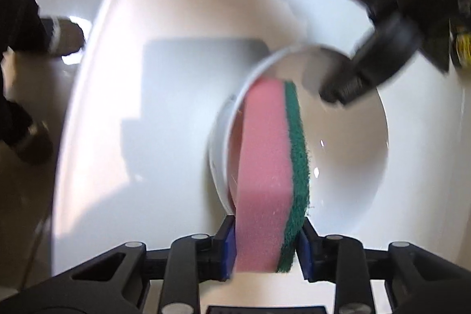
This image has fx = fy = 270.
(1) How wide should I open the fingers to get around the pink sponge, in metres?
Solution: around 0.025 m
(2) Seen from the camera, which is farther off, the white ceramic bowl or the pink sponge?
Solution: the white ceramic bowl
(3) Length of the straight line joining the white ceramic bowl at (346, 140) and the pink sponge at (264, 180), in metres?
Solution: around 0.127 m
